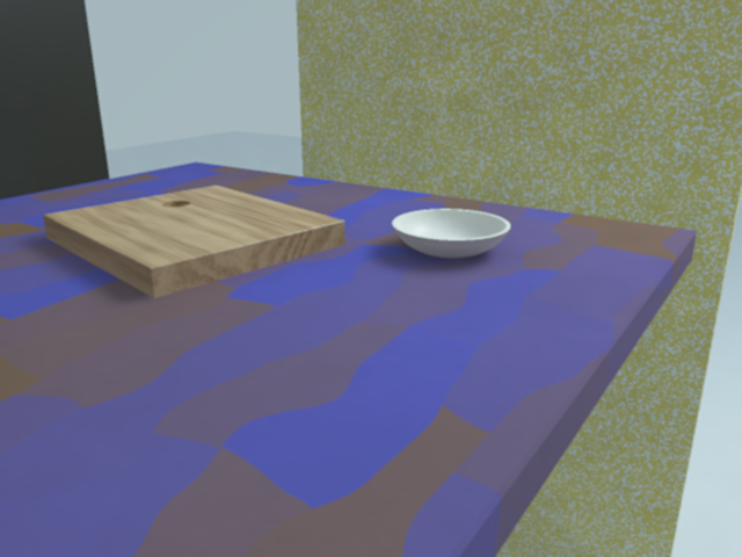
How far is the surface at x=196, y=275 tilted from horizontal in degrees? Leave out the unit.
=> 90
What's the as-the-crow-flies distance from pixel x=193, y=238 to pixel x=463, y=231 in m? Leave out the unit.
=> 0.219
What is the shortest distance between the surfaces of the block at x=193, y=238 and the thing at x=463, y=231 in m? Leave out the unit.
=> 0.040
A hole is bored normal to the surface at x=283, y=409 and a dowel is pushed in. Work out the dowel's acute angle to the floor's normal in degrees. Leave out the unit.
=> 0
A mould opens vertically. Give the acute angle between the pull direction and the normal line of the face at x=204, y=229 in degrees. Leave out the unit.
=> 0
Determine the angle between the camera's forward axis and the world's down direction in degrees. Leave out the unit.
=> 70
